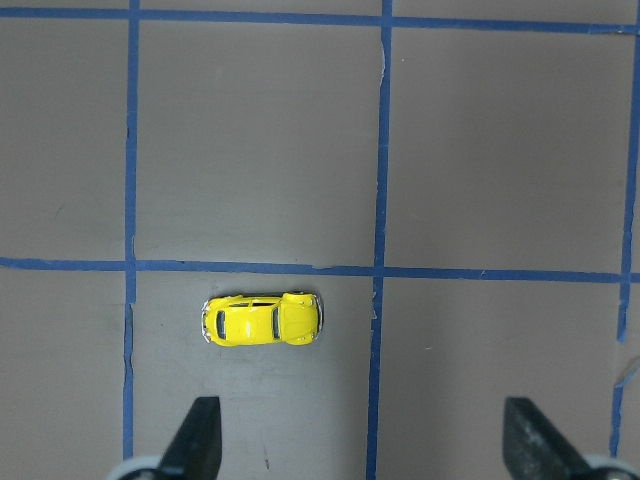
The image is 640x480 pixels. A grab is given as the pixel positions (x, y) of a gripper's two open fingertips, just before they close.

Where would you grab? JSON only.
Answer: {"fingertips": [[262, 285], [262, 348]]}

